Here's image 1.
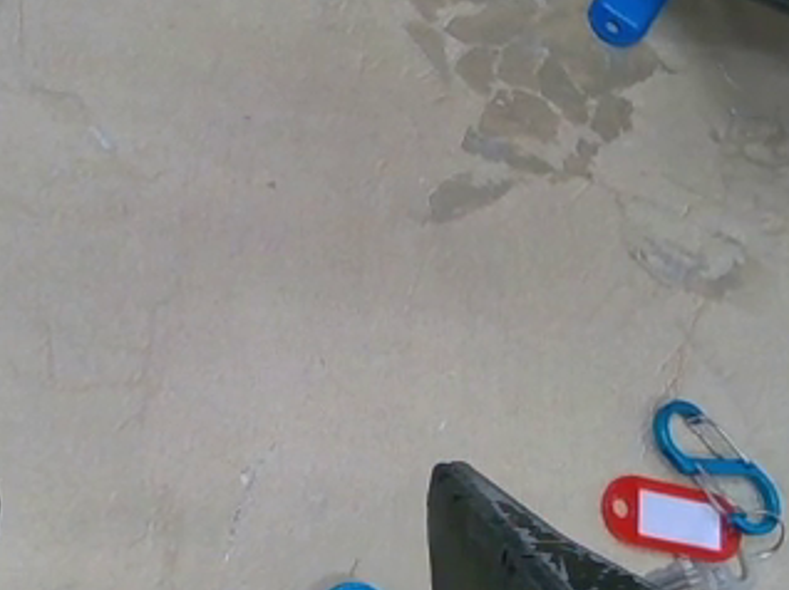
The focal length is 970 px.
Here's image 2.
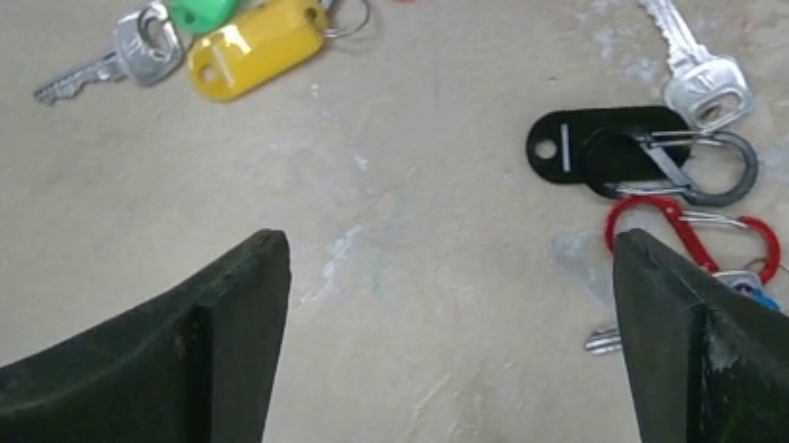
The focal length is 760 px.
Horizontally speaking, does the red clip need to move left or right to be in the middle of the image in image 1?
left
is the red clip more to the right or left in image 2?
right
